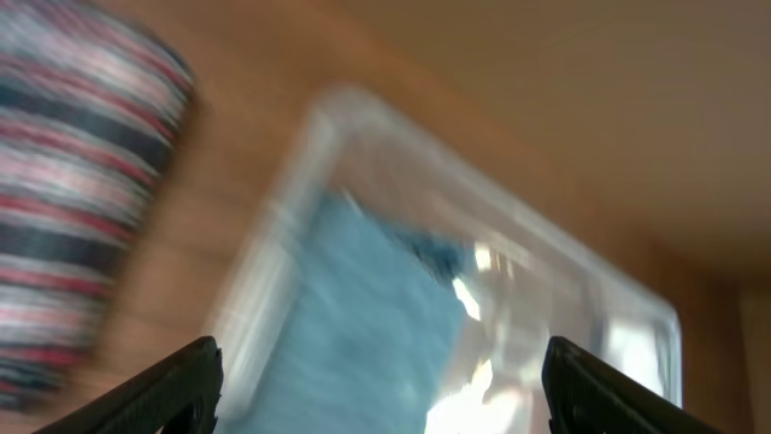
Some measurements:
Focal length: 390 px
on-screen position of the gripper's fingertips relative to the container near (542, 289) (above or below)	below
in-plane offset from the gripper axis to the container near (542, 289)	19.2cm to the right; 21.8cm down
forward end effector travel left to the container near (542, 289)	32.1cm
